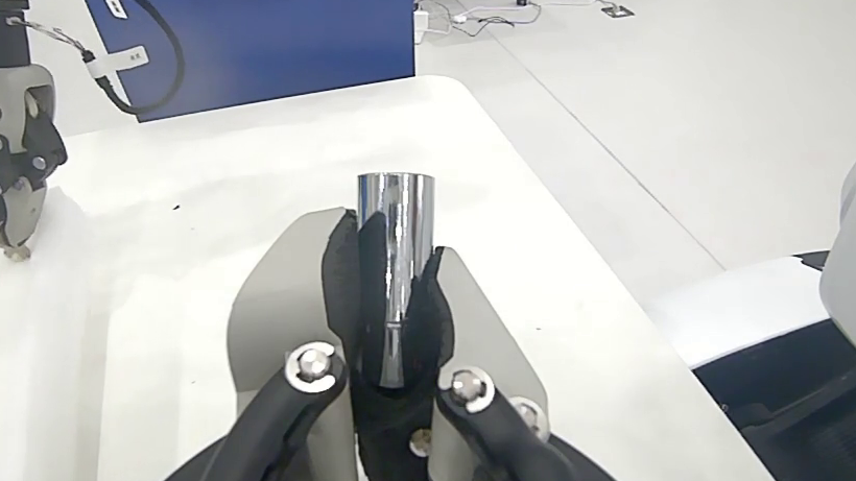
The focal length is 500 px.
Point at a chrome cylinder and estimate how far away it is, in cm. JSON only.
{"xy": [395, 205], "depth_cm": 12.3}
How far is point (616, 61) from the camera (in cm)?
206.8
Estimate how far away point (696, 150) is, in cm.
161.0
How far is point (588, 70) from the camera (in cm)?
201.8
